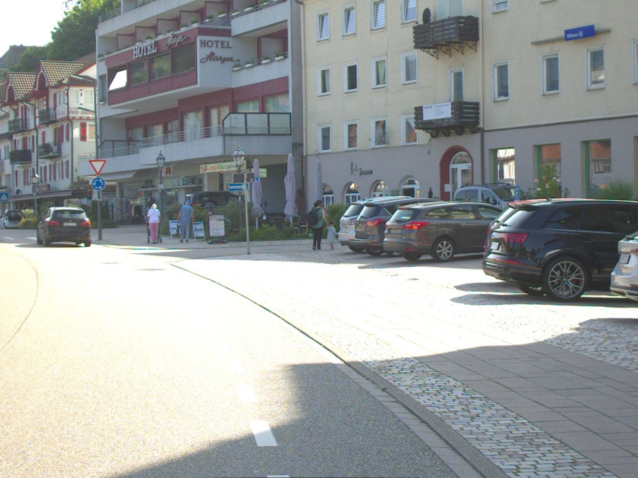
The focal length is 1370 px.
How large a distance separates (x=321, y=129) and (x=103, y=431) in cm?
6145

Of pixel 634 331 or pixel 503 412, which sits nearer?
pixel 503 412

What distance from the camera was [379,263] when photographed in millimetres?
34735

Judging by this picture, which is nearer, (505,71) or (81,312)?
(81,312)

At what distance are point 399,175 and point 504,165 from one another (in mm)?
7404

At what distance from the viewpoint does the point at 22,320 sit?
63.4ft

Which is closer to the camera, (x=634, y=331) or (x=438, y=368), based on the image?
(x=438, y=368)

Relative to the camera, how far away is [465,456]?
8.71 meters

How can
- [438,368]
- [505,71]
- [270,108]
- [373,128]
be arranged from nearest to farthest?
[438,368], [505,71], [373,128], [270,108]

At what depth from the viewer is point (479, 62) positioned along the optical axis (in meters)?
59.4

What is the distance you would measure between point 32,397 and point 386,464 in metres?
4.04

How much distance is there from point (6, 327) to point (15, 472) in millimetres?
10500

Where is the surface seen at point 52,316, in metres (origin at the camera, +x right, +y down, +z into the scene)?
(-3.89, 1.12, 19.92)

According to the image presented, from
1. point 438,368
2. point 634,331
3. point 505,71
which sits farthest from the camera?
point 505,71

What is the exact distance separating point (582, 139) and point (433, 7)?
38.7 feet

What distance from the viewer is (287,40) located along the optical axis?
76.5 metres

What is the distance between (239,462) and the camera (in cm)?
860

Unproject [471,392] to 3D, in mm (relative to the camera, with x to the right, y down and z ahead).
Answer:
(1305, 1299, 11676)

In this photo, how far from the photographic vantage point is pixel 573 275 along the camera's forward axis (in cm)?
2235

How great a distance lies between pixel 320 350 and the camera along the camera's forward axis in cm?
1556

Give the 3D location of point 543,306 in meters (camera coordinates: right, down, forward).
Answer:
(3.46, 1.04, 21.09)

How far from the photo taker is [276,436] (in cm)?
951

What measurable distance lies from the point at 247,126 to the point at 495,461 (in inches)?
2477
